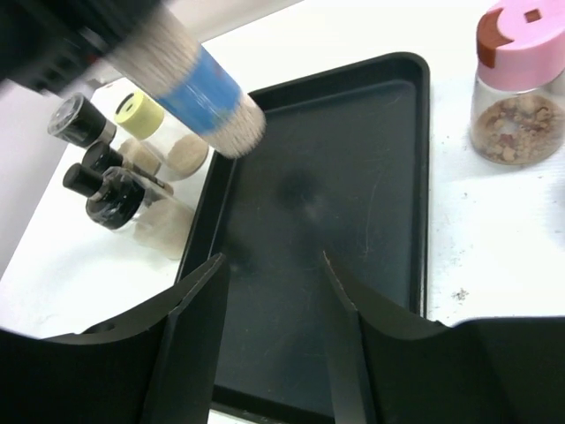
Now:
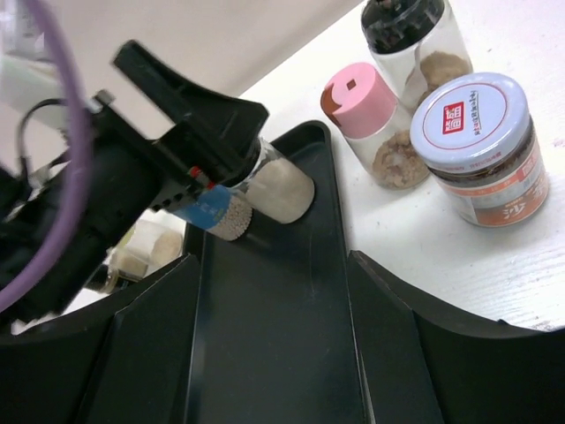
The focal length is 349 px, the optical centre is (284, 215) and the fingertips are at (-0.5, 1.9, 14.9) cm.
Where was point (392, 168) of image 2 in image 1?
[503, 136]
